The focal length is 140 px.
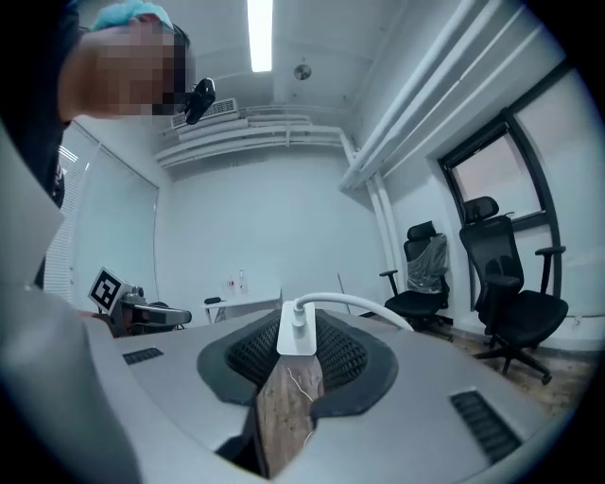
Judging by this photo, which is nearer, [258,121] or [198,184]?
[258,121]

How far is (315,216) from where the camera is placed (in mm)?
2069

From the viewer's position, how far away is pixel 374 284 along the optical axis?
6.652 ft

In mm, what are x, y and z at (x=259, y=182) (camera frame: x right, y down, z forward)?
(-636, -889, 2045)

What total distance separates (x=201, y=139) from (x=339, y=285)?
2836 mm

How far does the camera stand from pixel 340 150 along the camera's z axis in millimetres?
2369

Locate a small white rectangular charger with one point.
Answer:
(298, 331)

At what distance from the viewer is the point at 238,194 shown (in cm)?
197.8

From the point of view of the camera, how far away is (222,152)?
176.9 centimetres

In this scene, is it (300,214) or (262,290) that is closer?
(262,290)

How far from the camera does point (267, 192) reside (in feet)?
6.672

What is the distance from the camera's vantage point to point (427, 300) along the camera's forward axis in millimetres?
1044

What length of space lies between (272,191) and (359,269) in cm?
175.6

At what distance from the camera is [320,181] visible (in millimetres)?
2181

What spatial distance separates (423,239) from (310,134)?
2155 millimetres

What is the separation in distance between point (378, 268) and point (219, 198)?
2676 mm

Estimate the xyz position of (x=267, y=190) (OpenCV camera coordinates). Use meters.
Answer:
(-0.496, -0.759, 2.041)

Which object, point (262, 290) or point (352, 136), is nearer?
point (262, 290)
